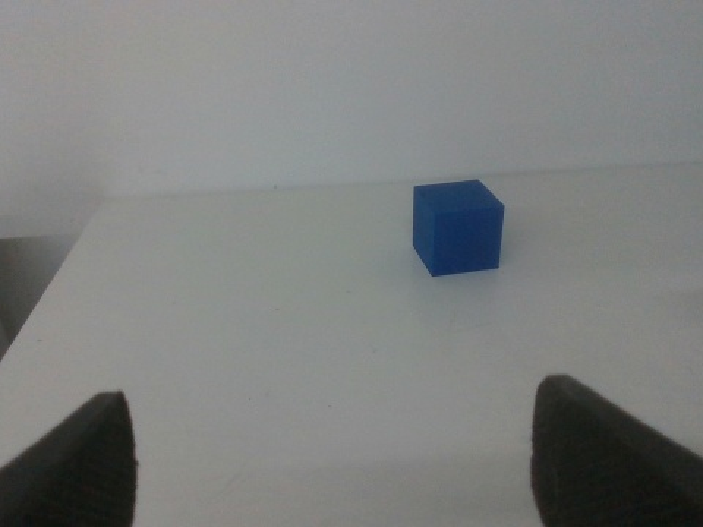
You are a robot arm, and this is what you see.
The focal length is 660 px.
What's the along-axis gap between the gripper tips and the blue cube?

13.4 inches

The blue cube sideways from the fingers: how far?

Right by 3.7 inches

